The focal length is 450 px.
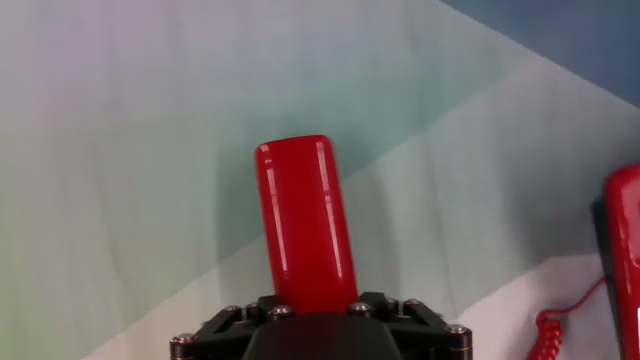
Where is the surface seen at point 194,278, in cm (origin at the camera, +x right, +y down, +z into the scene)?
(-8.4, 5.9, 29.3)

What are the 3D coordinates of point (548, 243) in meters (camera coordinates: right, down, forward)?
(0.153, 0.039, 0.310)

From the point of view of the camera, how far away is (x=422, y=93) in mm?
297

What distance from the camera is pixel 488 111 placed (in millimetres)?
301

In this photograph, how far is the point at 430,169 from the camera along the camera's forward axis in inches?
11.83

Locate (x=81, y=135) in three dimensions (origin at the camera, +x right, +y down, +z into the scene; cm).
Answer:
(-15.1, -3.2, 28.2)

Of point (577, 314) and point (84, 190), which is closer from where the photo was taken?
point (84, 190)

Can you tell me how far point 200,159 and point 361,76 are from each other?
11.7 centimetres

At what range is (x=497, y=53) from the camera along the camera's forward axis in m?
0.30

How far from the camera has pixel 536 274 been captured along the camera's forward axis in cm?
31.1

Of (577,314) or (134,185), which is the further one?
(577,314)

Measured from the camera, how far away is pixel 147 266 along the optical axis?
290 mm

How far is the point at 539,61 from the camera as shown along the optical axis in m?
0.30

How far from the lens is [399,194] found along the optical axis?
30.0 cm

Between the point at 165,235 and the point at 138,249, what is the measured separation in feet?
0.06

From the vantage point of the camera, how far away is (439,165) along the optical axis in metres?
0.30

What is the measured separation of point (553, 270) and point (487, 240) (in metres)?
0.05

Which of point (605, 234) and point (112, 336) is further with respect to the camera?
point (605, 234)

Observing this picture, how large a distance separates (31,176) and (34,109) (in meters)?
0.04

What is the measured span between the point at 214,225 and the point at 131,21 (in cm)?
13.6

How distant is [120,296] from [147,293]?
0.055 ft
